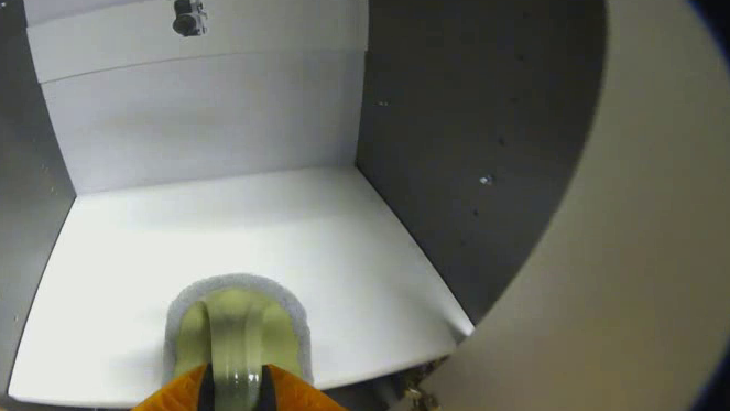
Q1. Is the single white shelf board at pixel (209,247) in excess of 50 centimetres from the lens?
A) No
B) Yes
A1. A) No

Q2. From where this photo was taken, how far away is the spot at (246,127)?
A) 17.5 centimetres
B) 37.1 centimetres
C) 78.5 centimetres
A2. B) 37.1 centimetres

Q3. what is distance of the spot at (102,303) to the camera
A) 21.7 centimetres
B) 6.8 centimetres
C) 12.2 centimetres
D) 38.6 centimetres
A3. A) 21.7 centimetres

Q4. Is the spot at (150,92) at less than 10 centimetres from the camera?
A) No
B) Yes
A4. A) No

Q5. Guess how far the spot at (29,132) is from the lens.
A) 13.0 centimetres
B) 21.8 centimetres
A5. B) 21.8 centimetres

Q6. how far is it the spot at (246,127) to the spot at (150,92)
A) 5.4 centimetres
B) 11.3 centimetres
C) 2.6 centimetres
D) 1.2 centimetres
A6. B) 11.3 centimetres

